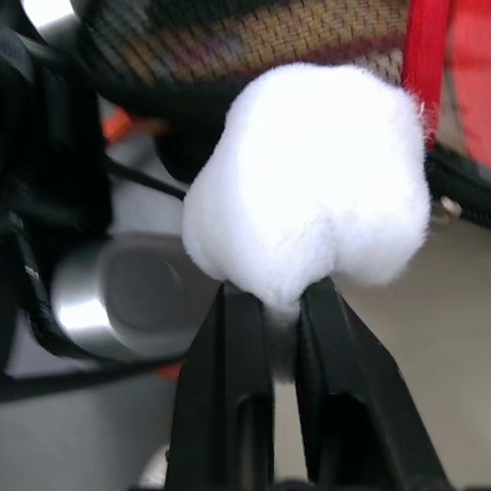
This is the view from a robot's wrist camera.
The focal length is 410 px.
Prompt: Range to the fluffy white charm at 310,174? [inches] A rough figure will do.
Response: ~3 in

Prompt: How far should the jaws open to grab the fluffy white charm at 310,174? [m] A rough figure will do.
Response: ~0.05 m

